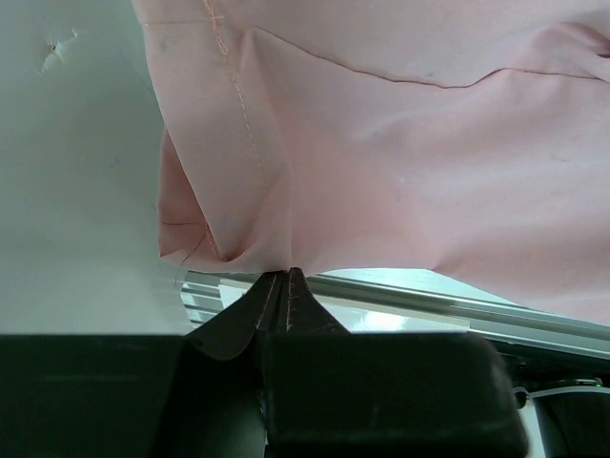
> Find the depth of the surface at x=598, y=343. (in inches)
10 in
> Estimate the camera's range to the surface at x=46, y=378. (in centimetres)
3 cm
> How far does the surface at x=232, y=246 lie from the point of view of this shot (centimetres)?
17 cm
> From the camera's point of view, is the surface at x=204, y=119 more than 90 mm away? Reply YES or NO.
YES
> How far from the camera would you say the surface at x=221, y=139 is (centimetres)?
15 cm
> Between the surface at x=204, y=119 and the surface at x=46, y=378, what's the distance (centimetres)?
12 cm
